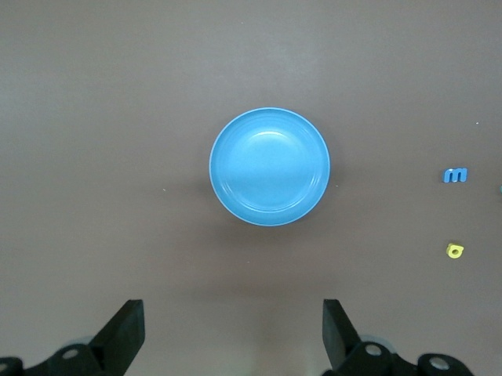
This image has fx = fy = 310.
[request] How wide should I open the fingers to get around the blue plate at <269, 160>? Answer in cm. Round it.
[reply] About 20cm
